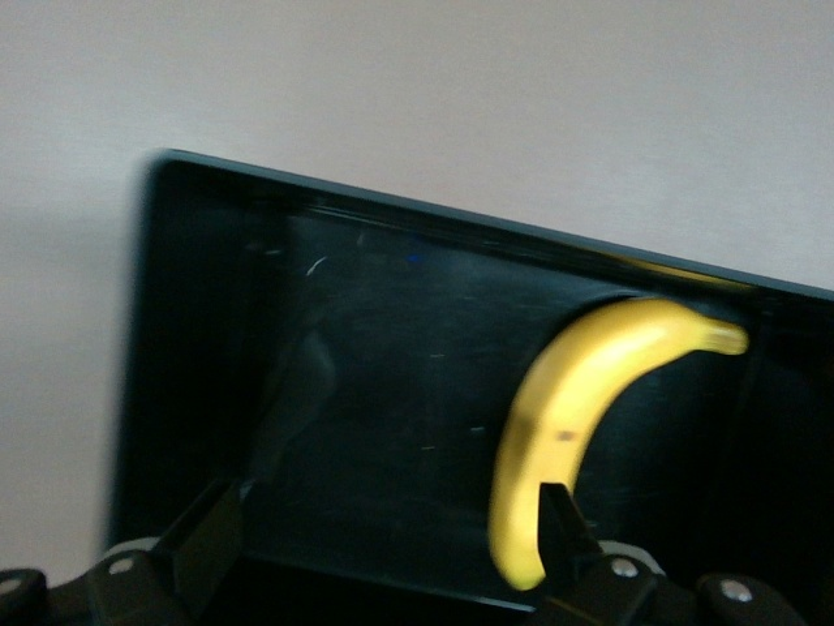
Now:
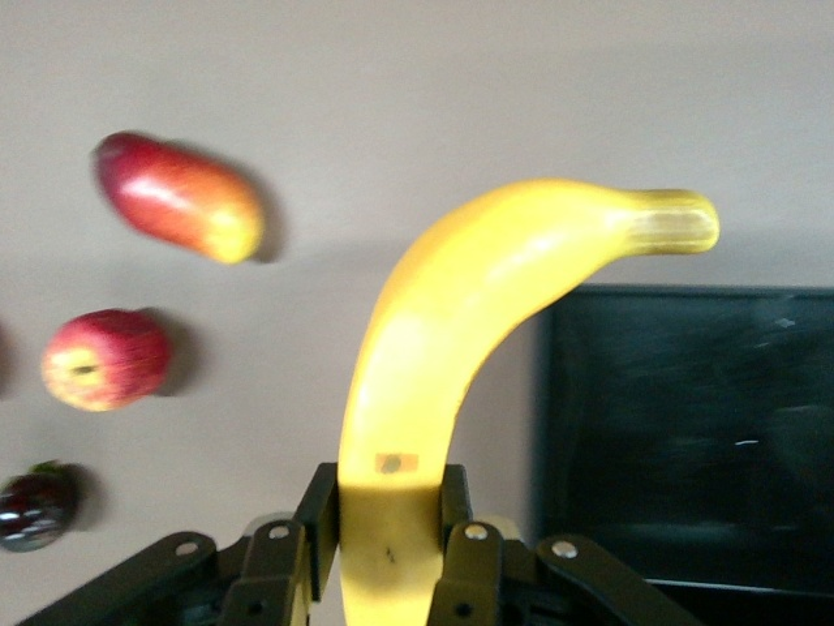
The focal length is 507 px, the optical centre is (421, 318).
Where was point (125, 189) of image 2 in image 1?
out of view
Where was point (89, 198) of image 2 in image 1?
out of view
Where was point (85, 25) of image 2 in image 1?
out of view
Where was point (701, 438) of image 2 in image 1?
[427, 403]
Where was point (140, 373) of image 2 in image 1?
out of view
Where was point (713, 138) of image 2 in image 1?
[460, 35]
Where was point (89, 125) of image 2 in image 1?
out of view
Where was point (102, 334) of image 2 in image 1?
out of view
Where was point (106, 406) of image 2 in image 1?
out of view
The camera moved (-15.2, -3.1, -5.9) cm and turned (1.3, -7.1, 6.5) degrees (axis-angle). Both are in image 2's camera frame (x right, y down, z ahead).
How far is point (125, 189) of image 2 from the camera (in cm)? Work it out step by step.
Same point in image 1: out of view, so can't triangulate
Depth by eye ≈ 31.8 cm
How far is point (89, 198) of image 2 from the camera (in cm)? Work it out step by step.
Same point in image 1: out of view, so can't triangulate
Depth by eye ≈ 38.2 cm
